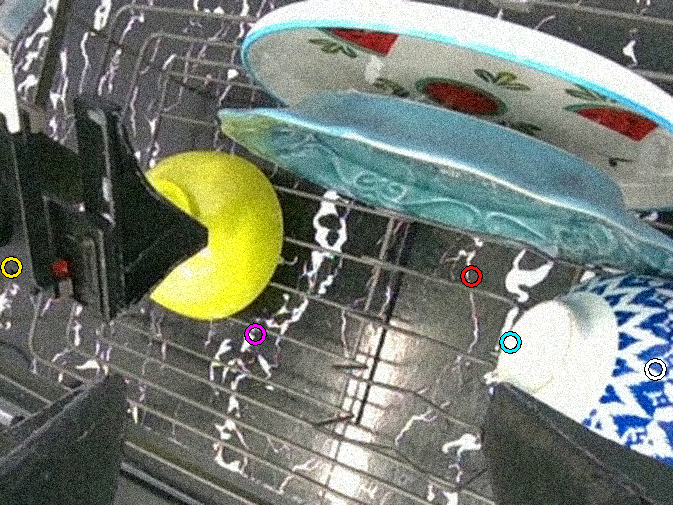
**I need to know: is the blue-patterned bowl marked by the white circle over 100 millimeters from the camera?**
Yes.

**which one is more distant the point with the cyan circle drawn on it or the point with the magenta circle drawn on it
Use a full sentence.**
As for the point with the cyan circle drawn on it and the point with the magenta circle drawn on it, the farther away is the point with the magenta circle drawn on it.

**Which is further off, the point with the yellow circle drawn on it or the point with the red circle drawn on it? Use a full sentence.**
Comparing how far the point with the yellow circle drawn on it and the point with the red circle drawn on it are from the camera, the farther is the point with the red circle drawn on it.

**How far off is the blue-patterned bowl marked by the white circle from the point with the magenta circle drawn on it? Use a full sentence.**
The distance separating the point with the magenta circle drawn on it and the blue-patterned bowl marked by the white circle is roughly 273 millimeters.

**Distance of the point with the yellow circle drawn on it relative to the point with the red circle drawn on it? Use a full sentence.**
The actual distance between the point with the red circle drawn on it and the point with the yellow circle drawn on it is close to 252 millimeters.

